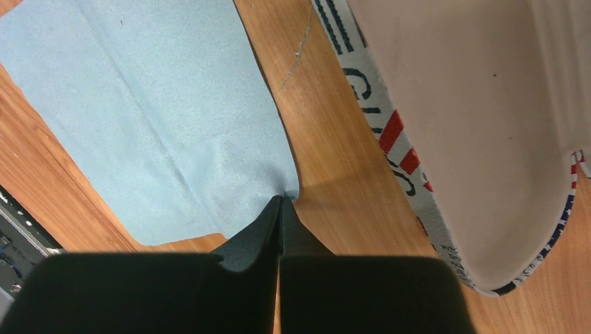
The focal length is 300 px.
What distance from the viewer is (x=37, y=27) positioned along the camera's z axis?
139 millimetres

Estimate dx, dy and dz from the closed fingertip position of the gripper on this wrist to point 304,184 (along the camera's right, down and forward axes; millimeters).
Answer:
(11, -11, -6)

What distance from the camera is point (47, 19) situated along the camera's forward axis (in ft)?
0.445

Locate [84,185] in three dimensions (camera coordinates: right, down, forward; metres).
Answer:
(-0.130, 0.013, 0.185)

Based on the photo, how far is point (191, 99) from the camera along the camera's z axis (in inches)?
5.35

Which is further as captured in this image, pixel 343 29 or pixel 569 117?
pixel 569 117

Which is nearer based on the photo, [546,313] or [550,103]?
[550,103]

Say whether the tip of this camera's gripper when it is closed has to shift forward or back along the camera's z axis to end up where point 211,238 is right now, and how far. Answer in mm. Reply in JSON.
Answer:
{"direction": "forward", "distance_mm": 29}

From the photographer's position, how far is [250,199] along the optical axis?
0.501ft

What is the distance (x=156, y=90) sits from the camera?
0.455ft

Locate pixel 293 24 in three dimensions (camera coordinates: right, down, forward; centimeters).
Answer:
(0.0, -5.2, 11.0)

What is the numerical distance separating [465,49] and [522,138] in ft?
0.131

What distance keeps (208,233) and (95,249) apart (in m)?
0.105

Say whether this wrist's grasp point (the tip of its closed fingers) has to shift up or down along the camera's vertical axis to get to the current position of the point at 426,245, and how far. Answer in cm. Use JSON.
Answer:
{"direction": "down", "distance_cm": 1.9}

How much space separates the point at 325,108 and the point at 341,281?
0.098 meters

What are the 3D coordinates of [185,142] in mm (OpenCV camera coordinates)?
(-53, -11, 148)

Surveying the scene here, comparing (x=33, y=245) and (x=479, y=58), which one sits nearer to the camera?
(x=479, y=58)

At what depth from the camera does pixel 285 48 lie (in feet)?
0.377

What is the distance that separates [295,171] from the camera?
140 mm

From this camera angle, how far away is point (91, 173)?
178mm

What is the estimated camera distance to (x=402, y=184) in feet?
0.264

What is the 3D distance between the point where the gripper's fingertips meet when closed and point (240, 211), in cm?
2.4

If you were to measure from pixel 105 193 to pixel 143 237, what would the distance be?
0.036 m

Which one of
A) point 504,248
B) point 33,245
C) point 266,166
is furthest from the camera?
point 33,245

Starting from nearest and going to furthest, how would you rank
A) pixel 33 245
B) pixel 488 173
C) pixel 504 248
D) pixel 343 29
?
pixel 343 29 < pixel 504 248 < pixel 488 173 < pixel 33 245

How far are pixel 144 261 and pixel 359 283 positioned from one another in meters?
0.024

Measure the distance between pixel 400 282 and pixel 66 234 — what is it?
260 mm
